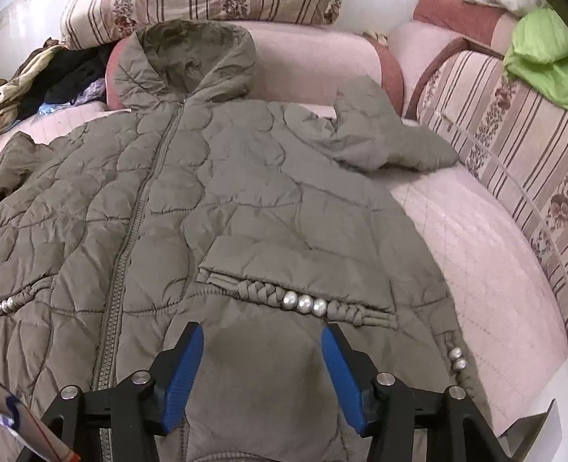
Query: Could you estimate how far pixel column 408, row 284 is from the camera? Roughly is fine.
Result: Around 18 centimeters
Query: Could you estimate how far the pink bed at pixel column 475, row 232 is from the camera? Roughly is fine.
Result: Around 32 centimeters
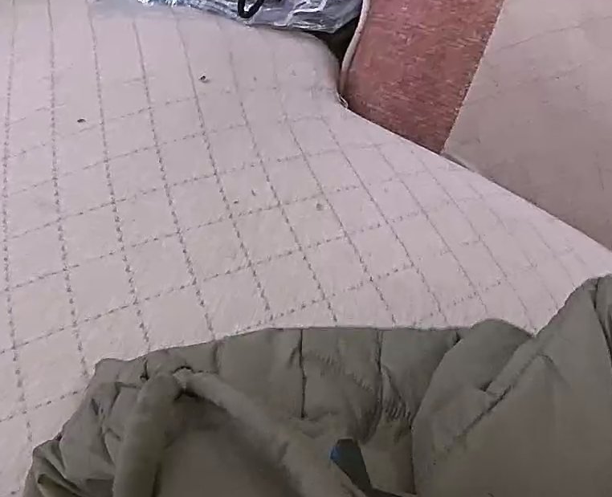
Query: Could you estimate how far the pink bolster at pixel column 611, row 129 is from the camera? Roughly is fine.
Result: Around 35 centimeters
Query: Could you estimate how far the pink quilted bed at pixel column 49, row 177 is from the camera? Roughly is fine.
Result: Around 27 centimeters
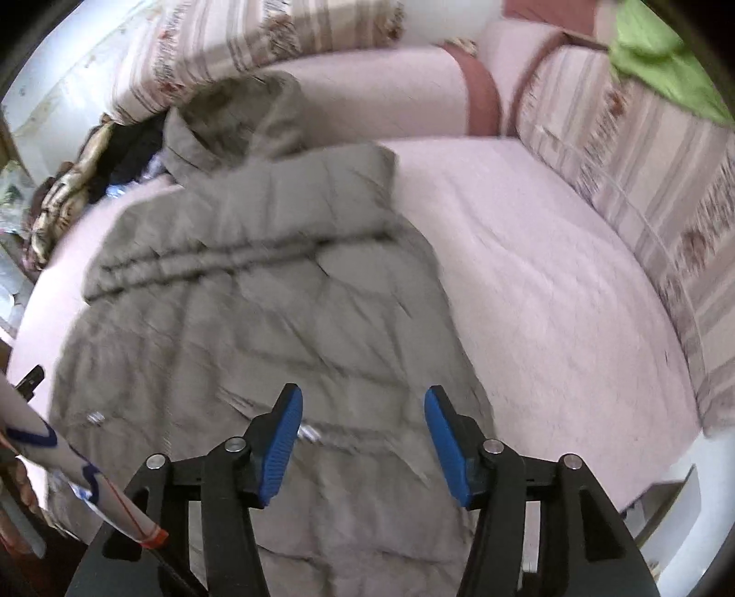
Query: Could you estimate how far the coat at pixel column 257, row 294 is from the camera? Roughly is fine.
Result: Around 25 centimeters
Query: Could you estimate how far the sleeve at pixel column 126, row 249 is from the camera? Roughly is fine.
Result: Around 25 centimeters
